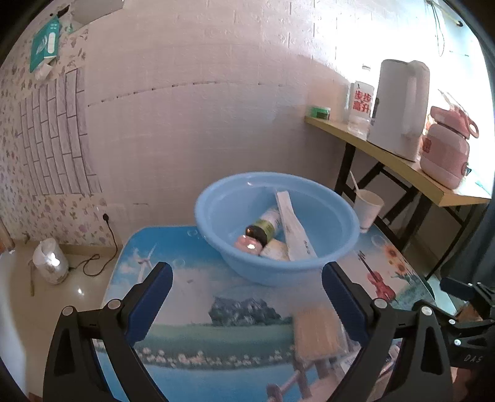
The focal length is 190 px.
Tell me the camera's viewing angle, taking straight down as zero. approx. 60 deg
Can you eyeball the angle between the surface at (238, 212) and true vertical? approx. 27 deg
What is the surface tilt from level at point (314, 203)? approx. 66 deg
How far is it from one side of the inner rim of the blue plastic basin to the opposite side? approx. 23.8 centimeters
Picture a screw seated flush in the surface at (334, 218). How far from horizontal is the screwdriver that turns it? approx. 21 deg
